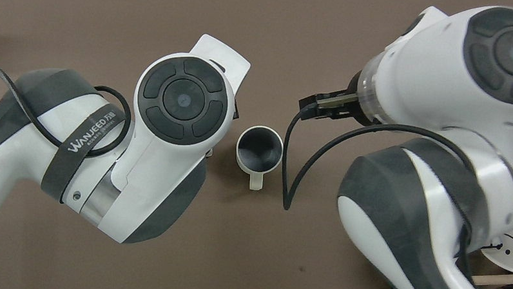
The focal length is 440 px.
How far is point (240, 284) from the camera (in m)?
0.835
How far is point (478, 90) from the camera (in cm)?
29.4
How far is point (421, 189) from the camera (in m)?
0.325
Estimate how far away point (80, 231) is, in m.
0.843
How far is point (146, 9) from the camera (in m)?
0.889
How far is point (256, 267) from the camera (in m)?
0.836
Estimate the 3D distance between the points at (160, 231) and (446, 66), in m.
0.260
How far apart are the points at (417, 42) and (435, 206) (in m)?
0.131
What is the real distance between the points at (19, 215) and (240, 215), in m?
0.421
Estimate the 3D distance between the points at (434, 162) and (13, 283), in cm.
76.3
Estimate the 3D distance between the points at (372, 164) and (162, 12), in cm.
66.1
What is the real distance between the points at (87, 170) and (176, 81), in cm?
10.4
